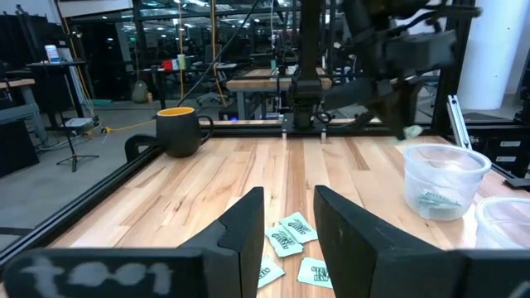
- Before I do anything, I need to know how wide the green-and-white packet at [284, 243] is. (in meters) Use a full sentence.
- Measured across, the green-and-white packet at [284, 243] comes to 0.030 m.
